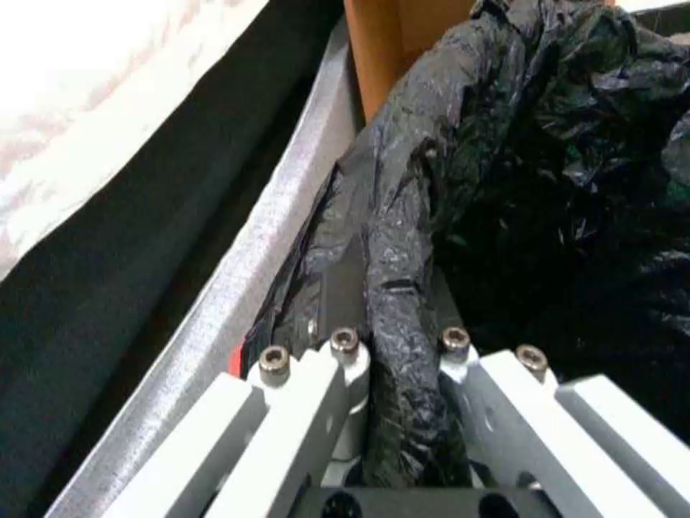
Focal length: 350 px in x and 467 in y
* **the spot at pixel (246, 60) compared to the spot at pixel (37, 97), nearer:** the spot at pixel (37, 97)
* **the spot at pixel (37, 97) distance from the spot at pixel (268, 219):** 24.1 centimetres
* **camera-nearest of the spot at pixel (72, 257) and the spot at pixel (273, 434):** the spot at pixel (273, 434)
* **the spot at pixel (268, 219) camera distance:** 43.8 centimetres
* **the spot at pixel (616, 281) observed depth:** 19.2 centimetres
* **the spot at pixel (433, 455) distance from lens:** 8.9 centimetres
